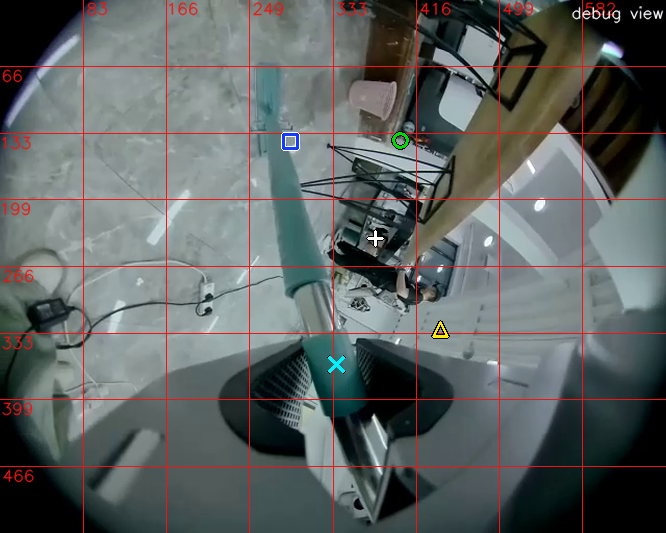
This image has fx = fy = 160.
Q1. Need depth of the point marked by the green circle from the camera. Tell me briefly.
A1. 113.1 cm or so.

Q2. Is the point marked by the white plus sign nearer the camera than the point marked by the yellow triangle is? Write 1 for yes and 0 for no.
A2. 1

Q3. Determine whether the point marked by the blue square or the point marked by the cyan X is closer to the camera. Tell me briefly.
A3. The point marked by the cyan X, it seems.

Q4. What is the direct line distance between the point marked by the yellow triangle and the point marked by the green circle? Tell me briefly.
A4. Best guess: 352.9 cm.

